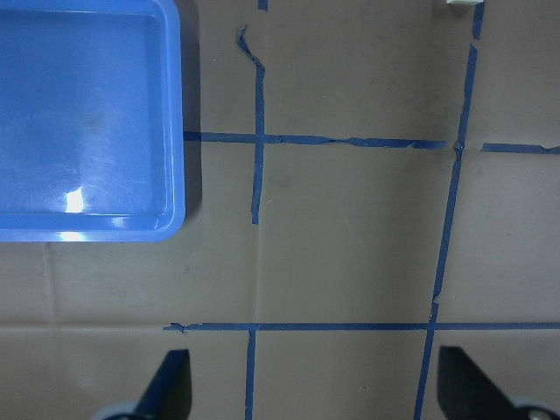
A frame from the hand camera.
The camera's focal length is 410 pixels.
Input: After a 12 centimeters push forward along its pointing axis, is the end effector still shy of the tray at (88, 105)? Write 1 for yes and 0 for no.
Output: 1
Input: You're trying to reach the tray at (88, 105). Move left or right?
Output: Left
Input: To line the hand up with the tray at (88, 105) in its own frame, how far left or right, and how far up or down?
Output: 22.3 centimeters to the left, 13.9 centimeters up
